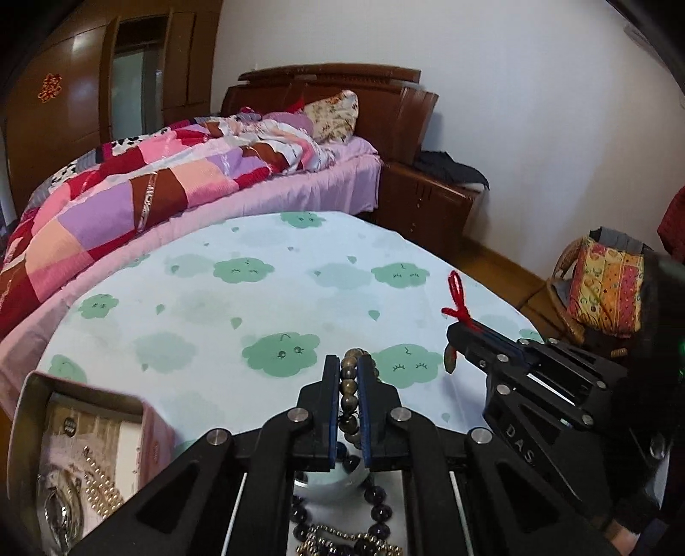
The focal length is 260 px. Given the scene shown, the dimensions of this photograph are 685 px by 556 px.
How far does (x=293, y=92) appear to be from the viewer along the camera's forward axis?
59.00 inches

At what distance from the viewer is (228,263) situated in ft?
0.932

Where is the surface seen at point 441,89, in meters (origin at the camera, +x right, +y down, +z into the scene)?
(0.575, -1.228, 1.140)

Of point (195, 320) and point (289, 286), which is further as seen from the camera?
point (289, 286)

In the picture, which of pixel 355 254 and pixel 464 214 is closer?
pixel 355 254

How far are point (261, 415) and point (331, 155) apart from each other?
1203mm

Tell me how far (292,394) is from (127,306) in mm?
208

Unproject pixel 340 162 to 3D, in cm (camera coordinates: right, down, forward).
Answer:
(-2.4, -65.5, 118.8)

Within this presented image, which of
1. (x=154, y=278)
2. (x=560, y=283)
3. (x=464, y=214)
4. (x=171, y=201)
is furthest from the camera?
(x=464, y=214)

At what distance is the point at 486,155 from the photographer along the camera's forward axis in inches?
48.53

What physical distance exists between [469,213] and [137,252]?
4.414ft

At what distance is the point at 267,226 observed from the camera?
34.5 cm

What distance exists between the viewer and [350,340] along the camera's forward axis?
0.234 m

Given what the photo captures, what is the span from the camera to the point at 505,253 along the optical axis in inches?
57.87

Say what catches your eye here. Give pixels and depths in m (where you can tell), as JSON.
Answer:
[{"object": "table", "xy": [214, 317], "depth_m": 0.231}, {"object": "dark bead bracelet", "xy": [377, 509]}, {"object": "open box", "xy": [86, 449]}, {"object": "gold bead chain", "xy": [329, 530]}, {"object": "small dark pendant", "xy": [450, 364], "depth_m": 0.191}]

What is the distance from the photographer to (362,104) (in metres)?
1.274

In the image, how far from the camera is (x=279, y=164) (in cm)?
94.2

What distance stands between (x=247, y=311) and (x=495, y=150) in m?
1.598
